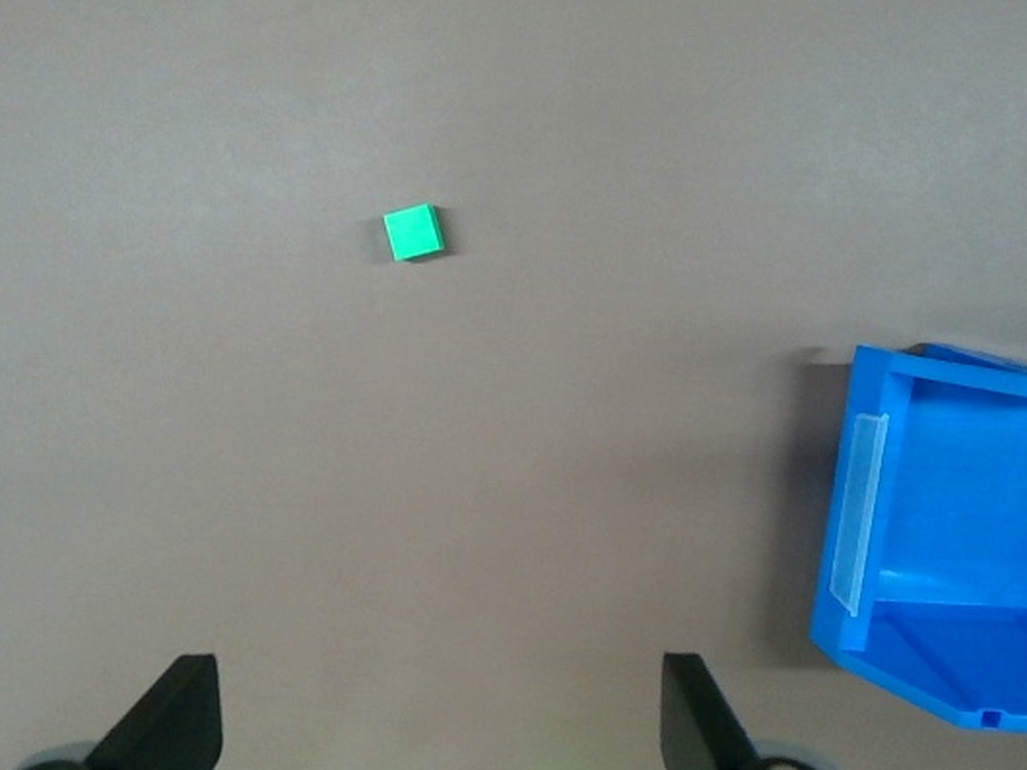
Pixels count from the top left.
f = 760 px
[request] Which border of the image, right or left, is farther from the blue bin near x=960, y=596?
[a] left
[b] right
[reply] [a]
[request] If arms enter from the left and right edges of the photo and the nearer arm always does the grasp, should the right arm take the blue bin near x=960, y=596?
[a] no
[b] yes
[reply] [b]
